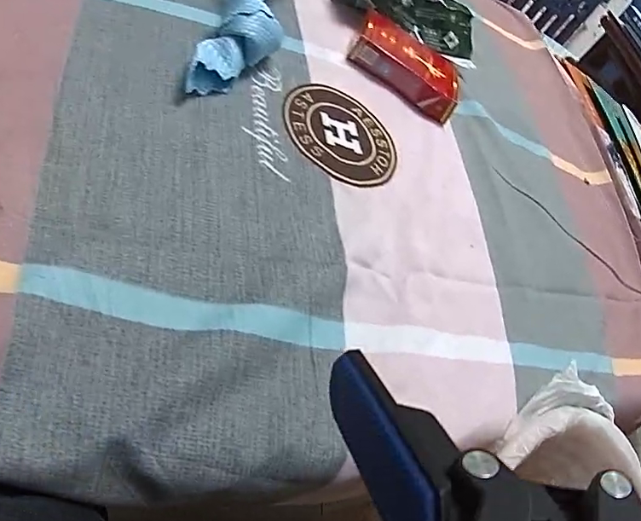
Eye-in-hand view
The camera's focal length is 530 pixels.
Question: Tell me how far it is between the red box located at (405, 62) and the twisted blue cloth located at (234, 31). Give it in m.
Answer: 0.144m

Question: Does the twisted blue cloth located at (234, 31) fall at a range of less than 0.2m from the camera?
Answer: no

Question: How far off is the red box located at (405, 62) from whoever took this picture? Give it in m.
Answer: 0.368m

